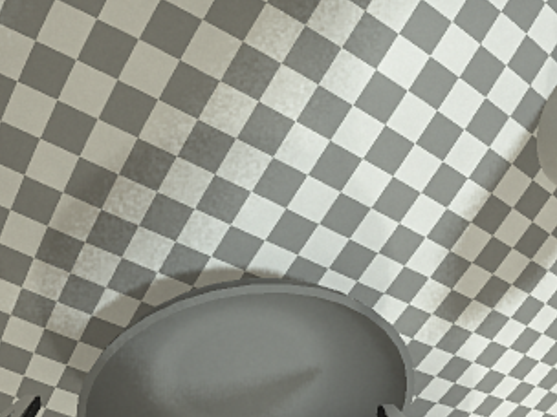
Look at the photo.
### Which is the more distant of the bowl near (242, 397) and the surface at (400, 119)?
The bowl near (242, 397)

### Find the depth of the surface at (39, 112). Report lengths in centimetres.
15.5 cm

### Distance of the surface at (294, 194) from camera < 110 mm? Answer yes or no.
No

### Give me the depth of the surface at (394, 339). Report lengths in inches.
7.1 in

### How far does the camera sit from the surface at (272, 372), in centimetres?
21.2 cm

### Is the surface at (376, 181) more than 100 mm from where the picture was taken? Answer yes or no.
Yes

